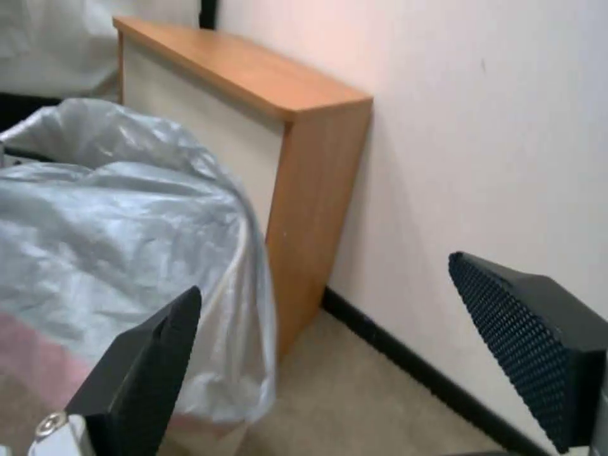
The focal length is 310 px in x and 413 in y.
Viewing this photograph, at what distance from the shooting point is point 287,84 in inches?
20.44

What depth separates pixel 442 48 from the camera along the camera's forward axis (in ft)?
1.930

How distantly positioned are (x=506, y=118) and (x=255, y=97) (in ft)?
1.509

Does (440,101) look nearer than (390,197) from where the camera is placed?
Yes

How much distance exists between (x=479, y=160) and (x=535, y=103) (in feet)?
0.363

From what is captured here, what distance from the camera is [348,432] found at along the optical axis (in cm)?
64.2

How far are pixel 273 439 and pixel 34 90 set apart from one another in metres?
0.637

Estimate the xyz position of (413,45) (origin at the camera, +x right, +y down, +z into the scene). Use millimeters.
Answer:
(218, -276, 613)

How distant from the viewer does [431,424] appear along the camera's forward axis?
0.701 metres

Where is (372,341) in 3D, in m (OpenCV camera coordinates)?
(0.183, 0.224, 0.833)

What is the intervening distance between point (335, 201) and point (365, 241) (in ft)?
0.471

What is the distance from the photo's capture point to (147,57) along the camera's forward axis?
509mm

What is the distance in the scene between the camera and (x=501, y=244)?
612mm

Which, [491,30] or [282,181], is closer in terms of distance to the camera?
[282,181]

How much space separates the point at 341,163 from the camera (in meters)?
0.631

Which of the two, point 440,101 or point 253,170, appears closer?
point 253,170

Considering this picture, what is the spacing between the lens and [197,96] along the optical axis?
46.8 cm

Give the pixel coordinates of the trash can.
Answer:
(208, 437)
